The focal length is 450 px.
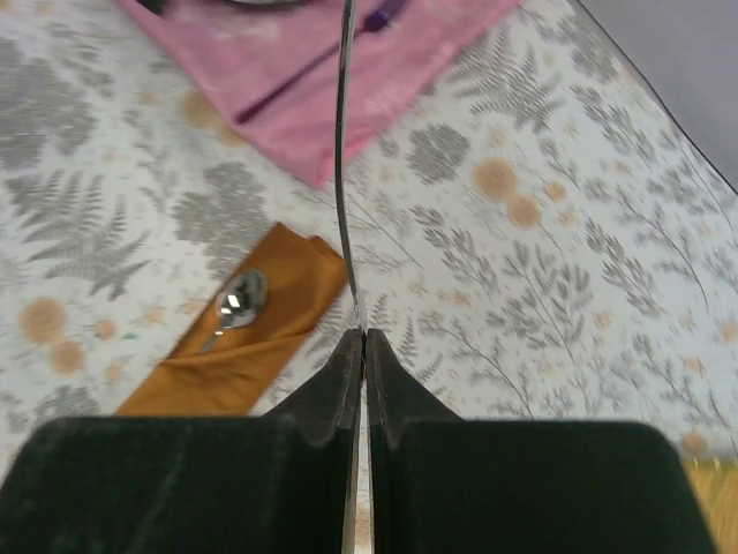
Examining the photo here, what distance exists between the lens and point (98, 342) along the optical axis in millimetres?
394

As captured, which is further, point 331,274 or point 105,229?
point 105,229

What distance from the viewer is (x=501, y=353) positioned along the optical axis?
398mm

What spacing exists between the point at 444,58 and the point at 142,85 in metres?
0.290

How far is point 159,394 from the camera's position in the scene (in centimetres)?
37.0

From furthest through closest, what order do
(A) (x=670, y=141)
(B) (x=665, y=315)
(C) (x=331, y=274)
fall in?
(A) (x=670, y=141) > (B) (x=665, y=315) > (C) (x=331, y=274)

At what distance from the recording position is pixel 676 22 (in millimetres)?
402

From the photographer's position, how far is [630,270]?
41.2 centimetres

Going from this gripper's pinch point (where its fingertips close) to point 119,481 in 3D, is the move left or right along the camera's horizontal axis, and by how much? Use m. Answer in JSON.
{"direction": "left", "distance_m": 0.016}

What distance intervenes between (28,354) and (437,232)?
0.377m

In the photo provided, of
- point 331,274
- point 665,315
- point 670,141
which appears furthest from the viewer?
point 670,141

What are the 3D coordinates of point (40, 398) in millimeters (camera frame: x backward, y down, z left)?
(-385, 100, 283)

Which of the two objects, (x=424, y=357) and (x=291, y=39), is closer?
(x=424, y=357)

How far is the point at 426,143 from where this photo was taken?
42.8 cm

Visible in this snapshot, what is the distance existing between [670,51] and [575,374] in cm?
31.6

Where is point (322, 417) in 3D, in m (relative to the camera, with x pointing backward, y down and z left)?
(-0.079, 0.024, 0.008)

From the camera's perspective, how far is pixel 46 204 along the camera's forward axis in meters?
0.412

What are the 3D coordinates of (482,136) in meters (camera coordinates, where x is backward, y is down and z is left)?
(-0.431, -0.138, -0.108)

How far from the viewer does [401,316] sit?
1.319 ft

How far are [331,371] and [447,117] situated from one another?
38.2 cm

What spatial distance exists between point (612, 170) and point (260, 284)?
1.129 ft

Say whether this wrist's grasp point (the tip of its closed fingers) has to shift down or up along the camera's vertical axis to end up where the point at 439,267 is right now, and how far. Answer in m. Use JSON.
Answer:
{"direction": "up", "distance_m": 0.033}

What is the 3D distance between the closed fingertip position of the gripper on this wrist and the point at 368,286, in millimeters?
257

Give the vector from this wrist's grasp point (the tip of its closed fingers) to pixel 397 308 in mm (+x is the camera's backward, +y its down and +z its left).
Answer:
(-254, 5, -26)

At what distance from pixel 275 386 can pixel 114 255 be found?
0.615ft

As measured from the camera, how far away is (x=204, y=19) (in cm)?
43.4
